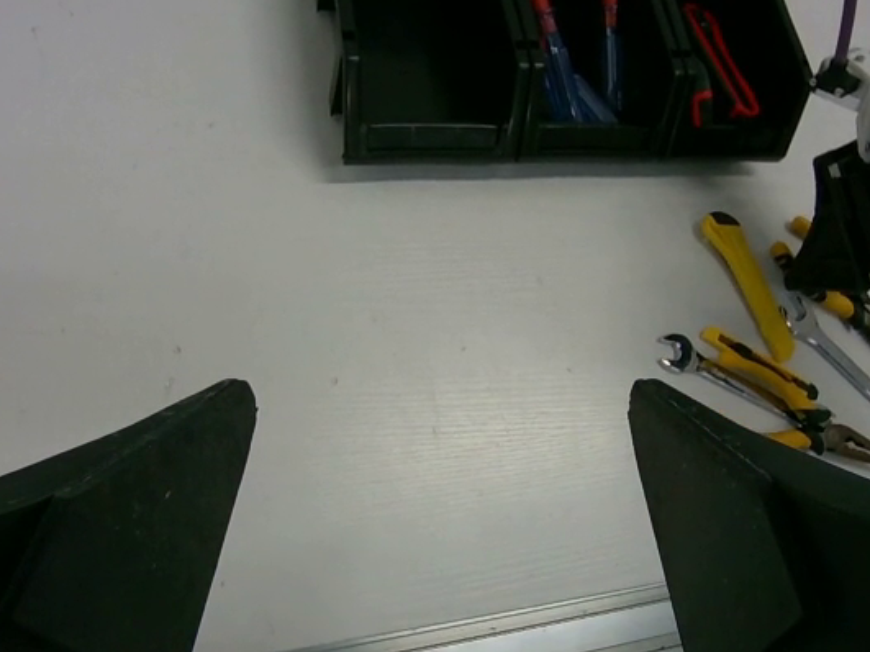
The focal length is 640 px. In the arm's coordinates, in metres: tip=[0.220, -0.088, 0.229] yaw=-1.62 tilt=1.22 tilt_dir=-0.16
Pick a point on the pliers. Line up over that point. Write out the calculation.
Pliers: at (746, 372)
Going straight down, the gripper lands at: (345, 479)
Gap right in the picture ~ 0.283 m
Gap up in the picture ~ 0.079 m
Picture right, in the arm's axes = (cos(yaw), sin(yaw)) = (cos(-1.62), sin(-1.62)) = (-0.049, -0.999)
Picture up, in the arm's axes = (-sin(yaw), cos(yaw)) = (0.999, -0.049)
Move = gap right * picture right + gap up * picture up = 0.283 * (-0.049, -0.999) + 0.079 * (0.999, -0.049) = (0.065, -0.287) m
Goal = tip + move = (0.220, -0.088) + (0.065, -0.287) = (0.285, -0.375) m
Length of the move = sqrt(0.065**2 + (-0.287)**2) = 0.294 m
Already lined up (within 0.02 m)? 0.294 >= 0.02, so no
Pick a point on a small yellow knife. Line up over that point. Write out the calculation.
Small yellow knife: at (720, 228)
Going straight down, the gripper lands at: (345, 479)
Gap right in the picture ~ 0.275 m
Gap up in the picture ~ 0.191 m
Picture right, in the arm's axes = (cos(yaw), sin(yaw)) = (cos(-1.62), sin(-1.62)) = (-0.049, -0.999)
Picture up, in the arm's axes = (-sin(yaw), cos(yaw)) = (0.999, -0.049)
Move = gap right * picture right + gap up * picture up = 0.275 * (-0.049, -0.999) + 0.191 * (0.999, -0.049) = (0.177, -0.284) m
Goal = tip + move = (0.220, -0.088) + (0.177, -0.284) = (0.397, -0.372) m
Length of the move = sqrt(0.177**2 + (-0.284)**2) = 0.335 m
Already lined up (within 0.02 m)? 0.335 >= 0.02, so no
